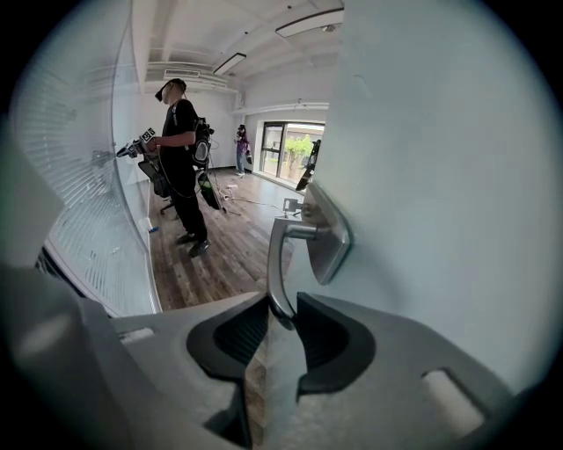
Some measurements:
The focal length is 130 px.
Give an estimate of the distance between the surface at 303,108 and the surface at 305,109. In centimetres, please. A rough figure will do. roughly 20 centimetres
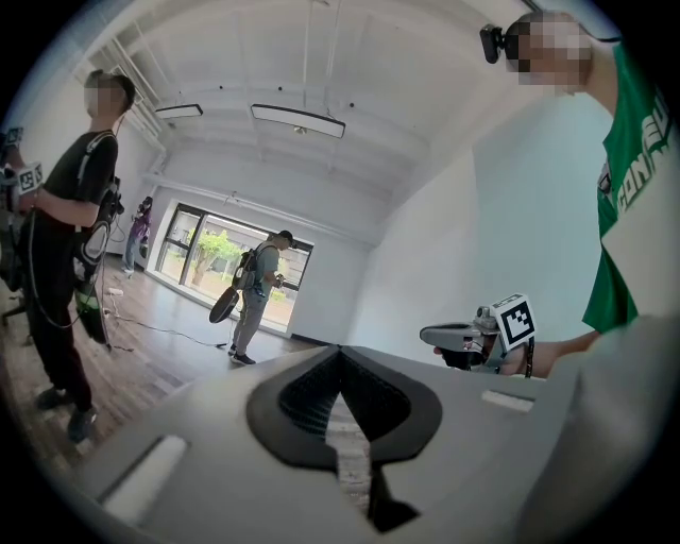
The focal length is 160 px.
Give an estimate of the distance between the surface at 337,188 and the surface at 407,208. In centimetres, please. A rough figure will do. roughly 163 centimetres
